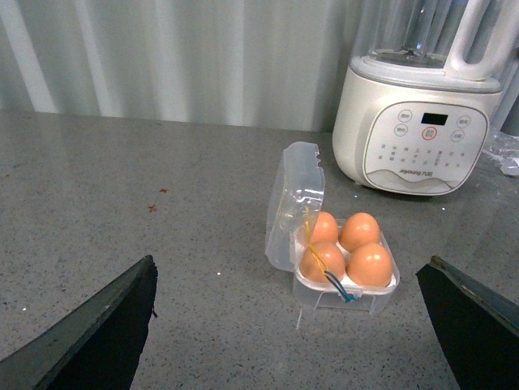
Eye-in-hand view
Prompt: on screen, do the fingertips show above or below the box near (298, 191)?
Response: below

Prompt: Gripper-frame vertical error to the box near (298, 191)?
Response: down by 4.7 cm

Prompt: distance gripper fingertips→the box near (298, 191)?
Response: 14.7 cm

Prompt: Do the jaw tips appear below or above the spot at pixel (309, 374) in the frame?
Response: above

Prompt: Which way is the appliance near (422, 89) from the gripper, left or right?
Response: right

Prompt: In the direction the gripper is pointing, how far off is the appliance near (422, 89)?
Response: 34.0 cm

